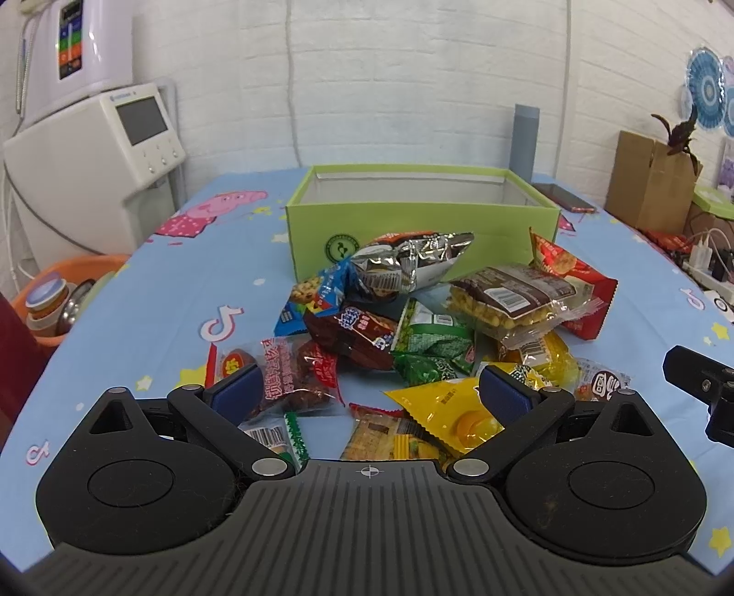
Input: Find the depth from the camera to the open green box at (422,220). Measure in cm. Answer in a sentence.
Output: From where the picture was taken, the open green box at (422,220) is about 32.5 centimetres away.
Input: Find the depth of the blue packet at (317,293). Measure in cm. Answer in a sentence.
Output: From where the picture was taken, the blue packet at (317,293) is about 28.0 centimetres away.
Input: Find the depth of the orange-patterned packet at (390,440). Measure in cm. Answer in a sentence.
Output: From where the picture was taken, the orange-patterned packet at (390,440) is about 19.1 centimetres away.
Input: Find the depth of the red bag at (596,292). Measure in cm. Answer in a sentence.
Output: From where the picture was taken, the red bag at (596,292) is about 24.0 centimetres away.
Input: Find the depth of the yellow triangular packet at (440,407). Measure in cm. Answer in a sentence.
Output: From where the picture was taken, the yellow triangular packet at (440,407) is about 17.1 centimetres away.
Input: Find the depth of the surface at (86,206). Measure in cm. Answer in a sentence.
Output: From where the picture was taken, the surface at (86,206) is about 52.0 centimetres away.
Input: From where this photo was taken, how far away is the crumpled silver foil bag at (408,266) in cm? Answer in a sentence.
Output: The camera is separated from the crumpled silver foil bag at (408,266) by 25.0 centimetres.
